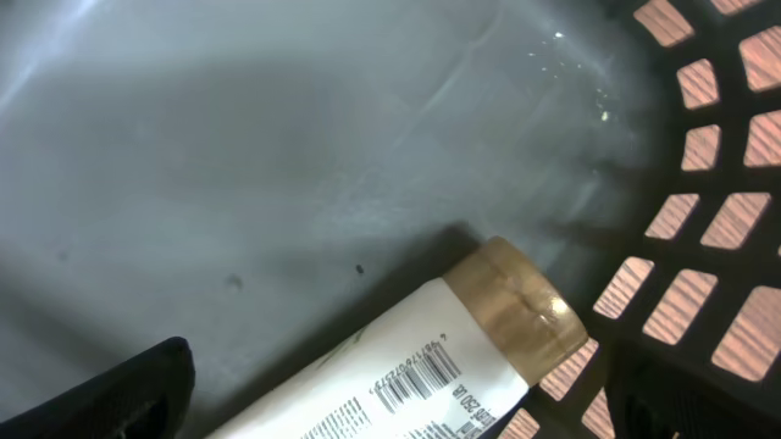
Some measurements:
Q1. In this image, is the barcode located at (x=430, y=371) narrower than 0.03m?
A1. Yes.

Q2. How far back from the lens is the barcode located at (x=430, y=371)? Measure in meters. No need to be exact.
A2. Approximately 0.12m.

